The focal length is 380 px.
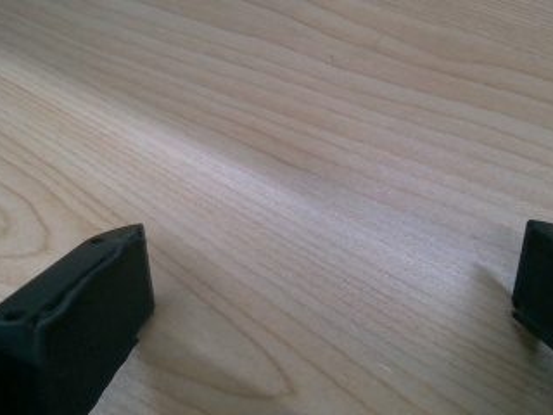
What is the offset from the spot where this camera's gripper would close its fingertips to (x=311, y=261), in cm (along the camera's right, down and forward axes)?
(-0.5, 1.0, 0.1)

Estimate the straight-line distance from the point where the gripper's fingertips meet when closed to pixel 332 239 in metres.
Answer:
0.005

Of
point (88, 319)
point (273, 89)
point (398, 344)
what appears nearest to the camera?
point (88, 319)

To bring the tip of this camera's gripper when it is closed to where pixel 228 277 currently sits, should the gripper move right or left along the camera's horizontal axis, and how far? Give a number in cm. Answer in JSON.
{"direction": "left", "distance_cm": 3.0}

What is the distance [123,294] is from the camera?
0.245ft

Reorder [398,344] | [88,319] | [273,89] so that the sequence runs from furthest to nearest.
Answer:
[273,89]
[398,344]
[88,319]

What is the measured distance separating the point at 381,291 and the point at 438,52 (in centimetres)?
10.0

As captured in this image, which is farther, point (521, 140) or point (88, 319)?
point (521, 140)

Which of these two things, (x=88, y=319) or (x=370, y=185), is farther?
(x=370, y=185)

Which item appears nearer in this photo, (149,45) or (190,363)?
(190,363)

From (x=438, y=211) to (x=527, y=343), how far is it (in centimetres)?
4.3

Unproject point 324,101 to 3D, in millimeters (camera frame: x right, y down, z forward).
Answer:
(18, -39, 138)

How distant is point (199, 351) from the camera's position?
10.3 centimetres

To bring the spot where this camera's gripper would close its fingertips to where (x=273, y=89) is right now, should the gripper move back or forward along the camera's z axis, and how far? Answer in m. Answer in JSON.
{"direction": "forward", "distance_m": 0.030}

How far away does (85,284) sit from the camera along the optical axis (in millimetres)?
63

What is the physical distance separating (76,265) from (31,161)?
87 mm

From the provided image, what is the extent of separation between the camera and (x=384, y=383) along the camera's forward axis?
97 mm

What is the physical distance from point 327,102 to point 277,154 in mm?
29

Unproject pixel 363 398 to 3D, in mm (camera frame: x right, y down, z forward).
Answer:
(23, 50, 96)

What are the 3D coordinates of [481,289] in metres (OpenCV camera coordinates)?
(0.059, 0.024, 0.105)

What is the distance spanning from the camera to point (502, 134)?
12.7 cm

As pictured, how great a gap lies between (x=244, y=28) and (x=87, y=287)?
5.08 inches

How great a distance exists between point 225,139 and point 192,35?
5.5 centimetres

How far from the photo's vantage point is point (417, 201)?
0.389 ft

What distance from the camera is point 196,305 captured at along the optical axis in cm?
10.9

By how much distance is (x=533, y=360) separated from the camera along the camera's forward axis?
95mm

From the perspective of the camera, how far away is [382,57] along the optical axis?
0.477 feet
